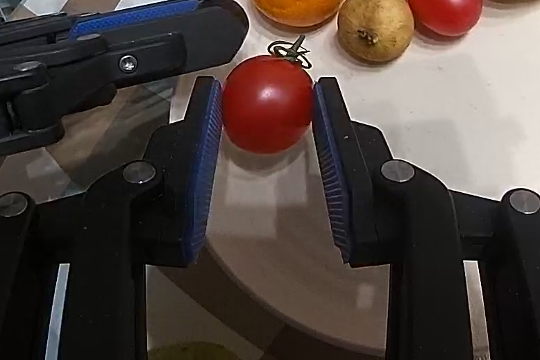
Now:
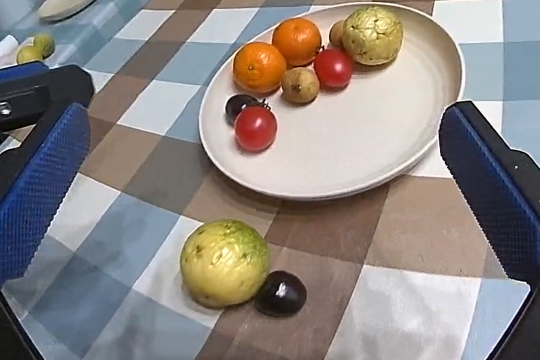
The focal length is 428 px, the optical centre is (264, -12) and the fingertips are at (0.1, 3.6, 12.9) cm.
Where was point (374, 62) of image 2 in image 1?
out of view
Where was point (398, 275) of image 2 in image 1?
out of view
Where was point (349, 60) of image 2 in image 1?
out of view
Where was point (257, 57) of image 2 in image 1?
out of view
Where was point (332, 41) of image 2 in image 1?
out of view
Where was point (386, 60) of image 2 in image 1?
out of view
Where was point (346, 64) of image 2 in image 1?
out of view
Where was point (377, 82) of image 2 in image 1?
[525, 30]
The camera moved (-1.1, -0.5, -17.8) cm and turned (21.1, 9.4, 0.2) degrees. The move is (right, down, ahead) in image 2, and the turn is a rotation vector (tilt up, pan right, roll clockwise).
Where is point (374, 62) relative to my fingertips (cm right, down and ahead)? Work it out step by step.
In image 1: out of view, so can't triangulate
Estimated depth ≈ 31.7 cm
Right of the camera ≈ 8.4 cm
Down from the camera ≈ 5.6 cm
Offset = (right, down, depth) − fingertips = (8.4, 5.6, 31.7) − (0.1, 3.6, 12.9) = (8.3, 2.0, 18.8) cm
Would closing now pinch that exact spot? no
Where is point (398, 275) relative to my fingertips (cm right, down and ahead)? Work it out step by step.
In image 1: out of view, so can't triangulate
Estimated depth ≈ 18.2 cm
Right of the camera ≈ 7.1 cm
Down from the camera ≈ 15.3 cm
Offset = (right, down, depth) − fingertips = (7.1, 15.3, 18.2) − (0.1, 3.6, 12.9) = (7.0, 11.7, 5.3) cm
Would closing now pinch that exact spot? no
